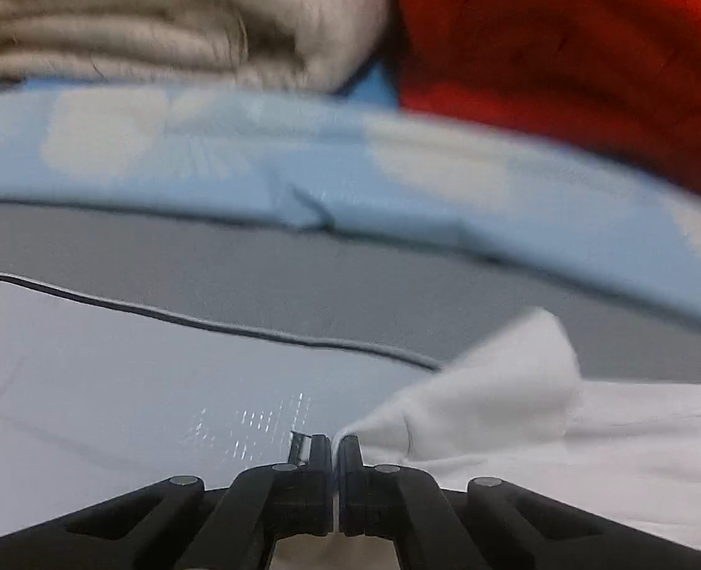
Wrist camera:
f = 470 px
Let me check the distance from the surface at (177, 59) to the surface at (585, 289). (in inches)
The segment joining the surface at (177, 59) and the surface at (585, 289) has a length of 15.3 in.

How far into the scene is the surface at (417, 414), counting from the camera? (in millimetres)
From the lens, the surface at (417, 414) is about 165 mm away.

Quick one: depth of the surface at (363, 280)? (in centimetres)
From the lens, the surface at (363, 280) is about 28.5 cm away.

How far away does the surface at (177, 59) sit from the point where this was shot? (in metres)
The estimated depth of the surface at (177, 59) from the camera is 0.366 m.

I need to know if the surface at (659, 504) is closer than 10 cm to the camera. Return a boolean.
false

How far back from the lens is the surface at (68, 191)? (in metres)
The distance between the lens and the surface at (68, 191) is 0.298 m.

